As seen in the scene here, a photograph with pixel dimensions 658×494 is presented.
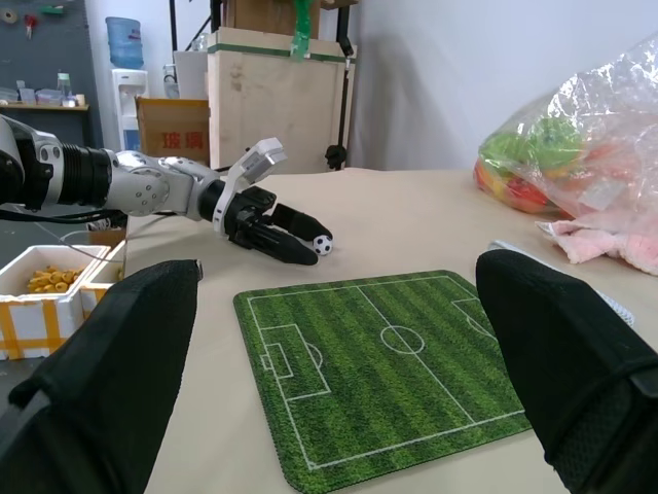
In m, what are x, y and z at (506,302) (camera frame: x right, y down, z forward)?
(0.039, 0.012, 0.086)

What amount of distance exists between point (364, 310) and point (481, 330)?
96 mm

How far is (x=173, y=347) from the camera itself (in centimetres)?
8.0

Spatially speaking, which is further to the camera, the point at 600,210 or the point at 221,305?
the point at 600,210

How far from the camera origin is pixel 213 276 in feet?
1.26

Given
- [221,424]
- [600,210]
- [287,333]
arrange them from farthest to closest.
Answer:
[600,210]
[287,333]
[221,424]

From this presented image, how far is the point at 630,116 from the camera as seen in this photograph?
1.619 feet

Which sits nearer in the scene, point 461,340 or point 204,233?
point 461,340

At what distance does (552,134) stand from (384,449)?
0.53 metres

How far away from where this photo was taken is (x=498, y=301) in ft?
0.29

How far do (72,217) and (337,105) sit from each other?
998 mm

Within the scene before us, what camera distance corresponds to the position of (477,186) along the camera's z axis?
789 mm

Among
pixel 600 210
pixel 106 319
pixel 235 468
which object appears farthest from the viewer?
pixel 600 210

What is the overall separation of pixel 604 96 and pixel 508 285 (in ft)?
1.87

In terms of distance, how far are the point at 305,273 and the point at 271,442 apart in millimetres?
201

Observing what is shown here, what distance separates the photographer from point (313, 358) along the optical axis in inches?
11.14

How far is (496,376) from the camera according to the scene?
27.8cm

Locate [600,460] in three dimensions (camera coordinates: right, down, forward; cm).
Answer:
(4.3, 3.3, 6.3)

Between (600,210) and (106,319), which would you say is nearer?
(106,319)

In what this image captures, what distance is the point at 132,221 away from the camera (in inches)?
19.64

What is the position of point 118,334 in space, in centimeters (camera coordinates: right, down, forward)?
(-3.2, 1.4, 6.2)

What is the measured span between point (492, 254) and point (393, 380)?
0.648 ft

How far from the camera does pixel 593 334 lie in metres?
0.06
